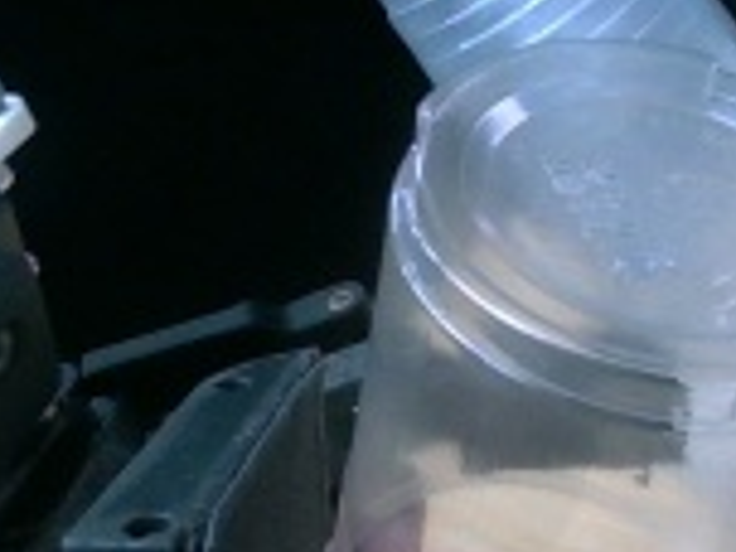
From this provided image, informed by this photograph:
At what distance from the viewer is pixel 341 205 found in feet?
4.09

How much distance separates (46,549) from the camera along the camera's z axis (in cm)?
16.2

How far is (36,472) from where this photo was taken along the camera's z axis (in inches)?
7.04

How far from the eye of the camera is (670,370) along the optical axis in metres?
0.09

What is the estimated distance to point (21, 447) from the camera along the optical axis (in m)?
0.18

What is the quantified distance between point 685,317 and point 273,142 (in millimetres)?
1133

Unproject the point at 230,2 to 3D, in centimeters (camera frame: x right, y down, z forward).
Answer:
(-13.8, -28.3, 116.7)

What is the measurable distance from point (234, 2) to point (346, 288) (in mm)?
1021

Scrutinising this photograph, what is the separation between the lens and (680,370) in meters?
0.09

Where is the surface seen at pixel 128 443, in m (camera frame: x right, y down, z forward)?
(-0.039, 0.028, 0.179)

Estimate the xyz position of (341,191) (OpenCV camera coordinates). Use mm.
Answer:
(-25, -95, 1245)

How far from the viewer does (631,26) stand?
0.18m

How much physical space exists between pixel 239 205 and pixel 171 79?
0.485 feet

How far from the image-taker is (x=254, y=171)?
3.954 ft

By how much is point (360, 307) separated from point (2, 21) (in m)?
0.98

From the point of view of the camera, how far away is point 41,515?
0.17 meters
